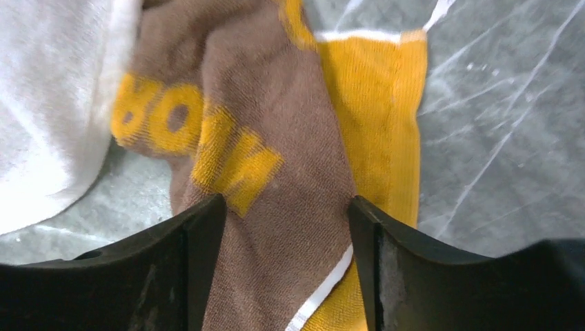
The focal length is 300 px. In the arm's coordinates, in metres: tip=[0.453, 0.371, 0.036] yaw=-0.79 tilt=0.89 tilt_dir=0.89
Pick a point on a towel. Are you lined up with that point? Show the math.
Towel: at (67, 39)
Spot straight below the gripper: (286, 201)
Error right in the picture ~ -0.100 m
Error up in the picture ~ 0.077 m
Picture right, in the arm's axes = (cos(yaw), sin(yaw)) = (cos(-0.79), sin(-0.79)) = (0.704, -0.710)
Picture up, in the arm's axes = (-sin(yaw), cos(yaw)) = (0.710, 0.704)
Move = error right * picture right + error up * picture up = -0.100 * (0.704, -0.710) + 0.077 * (0.710, 0.704) = (-0.016, 0.125) m
New position = tip + move = (0.453, 0.371) + (-0.016, 0.125) = (0.437, 0.496) m
Length of the move = sqrt((-0.016)**2 + 0.125**2) = 0.126 m
Lined up (within 0.02 m)? 0.126 >= 0.02, so no
